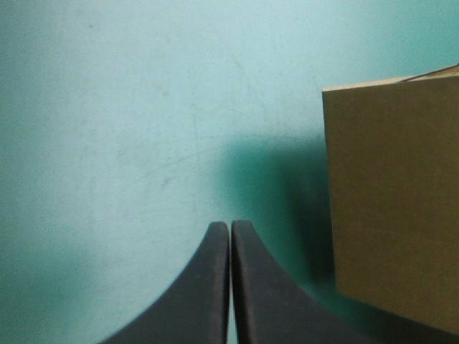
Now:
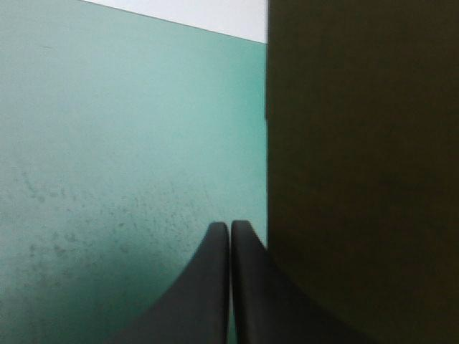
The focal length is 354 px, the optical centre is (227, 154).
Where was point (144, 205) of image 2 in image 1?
hidden
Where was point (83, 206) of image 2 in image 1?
hidden
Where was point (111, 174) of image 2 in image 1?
hidden
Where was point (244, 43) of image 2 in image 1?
out of view
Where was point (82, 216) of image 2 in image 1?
hidden
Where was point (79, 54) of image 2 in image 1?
out of view
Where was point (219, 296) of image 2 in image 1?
on the gripper
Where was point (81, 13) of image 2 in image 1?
out of view
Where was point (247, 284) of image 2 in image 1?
on the gripper
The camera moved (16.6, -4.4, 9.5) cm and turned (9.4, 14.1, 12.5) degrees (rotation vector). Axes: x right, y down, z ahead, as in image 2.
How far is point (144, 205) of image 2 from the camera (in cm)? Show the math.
Match in image 1: hidden, so can't triangulate
Depth ≈ 38.6 cm
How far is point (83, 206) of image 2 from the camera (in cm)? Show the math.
Match in image 1: hidden, so can't triangulate
Depth ≈ 34.6 cm
